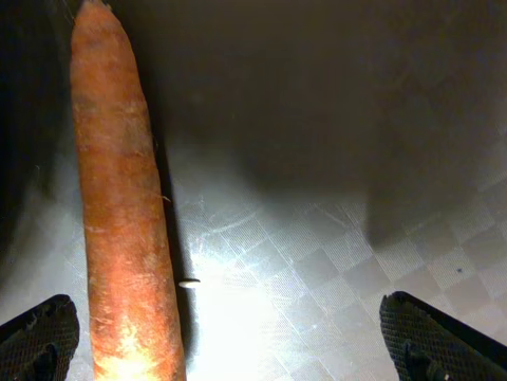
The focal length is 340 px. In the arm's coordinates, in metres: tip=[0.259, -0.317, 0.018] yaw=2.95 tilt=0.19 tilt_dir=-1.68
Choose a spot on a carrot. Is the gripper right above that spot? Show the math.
Carrot: at (137, 352)
Where the gripper would land: (225, 271)
Gap right in the picture ≈ -0.024 m
Gap up in the picture ≈ -0.013 m
Picture right, in the arm's axes = (cos(yaw), sin(yaw)) = (cos(2.95), sin(2.95)) = (-0.982, 0.190)
Picture up, in the arm's axes = (-sin(yaw), cos(yaw)) = (-0.190, -0.982)
Move = gap right * picture right + gap up * picture up = -0.024 * (-0.982, 0.190) + (-0.013) * (-0.190, -0.982) = (0.026, 0.008) m
Goal = tip + move = (0.259, -0.317) + (0.026, 0.008) = (0.285, -0.309) m
Distance to move = sqrt(0.026^2 + 0.008^2) = 0.027 m
Lined up (within 0.02 m)? 0.027 >= 0.02, so no
